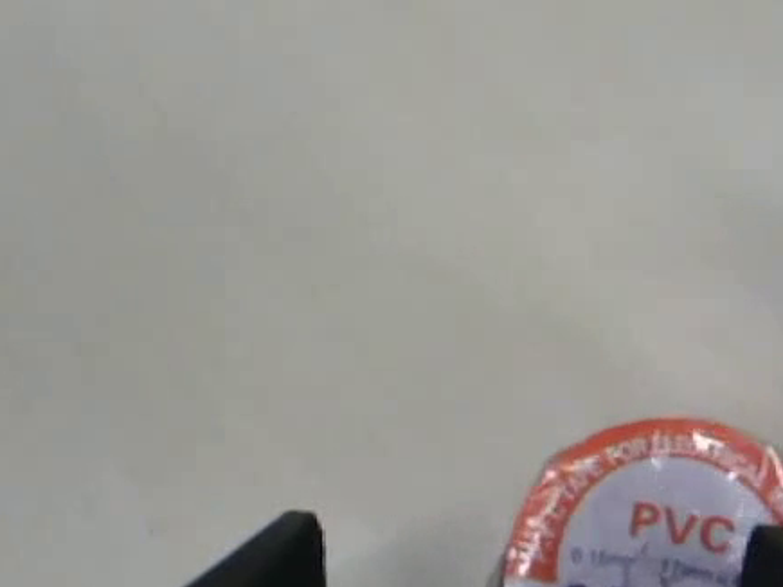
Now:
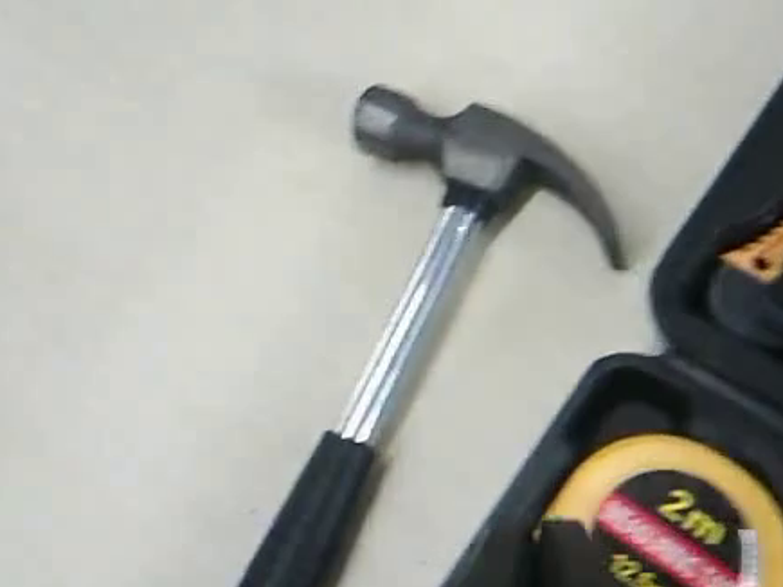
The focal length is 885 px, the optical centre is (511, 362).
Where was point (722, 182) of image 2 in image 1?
out of view
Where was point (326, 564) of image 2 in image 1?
out of view
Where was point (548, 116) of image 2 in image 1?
out of view
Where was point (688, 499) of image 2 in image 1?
out of view
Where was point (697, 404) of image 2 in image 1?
out of view
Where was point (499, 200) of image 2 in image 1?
out of view
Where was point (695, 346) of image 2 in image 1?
out of view
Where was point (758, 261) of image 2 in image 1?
out of view
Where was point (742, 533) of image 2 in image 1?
out of view
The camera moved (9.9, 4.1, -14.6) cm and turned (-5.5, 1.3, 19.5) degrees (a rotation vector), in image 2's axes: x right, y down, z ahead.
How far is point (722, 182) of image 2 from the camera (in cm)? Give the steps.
Same point in image 1: out of view, so can't triangulate
Depth ~ 25.6 cm
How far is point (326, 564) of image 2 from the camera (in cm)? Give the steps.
Same point in image 1: out of view, so can't triangulate
Depth ~ 25.0 cm
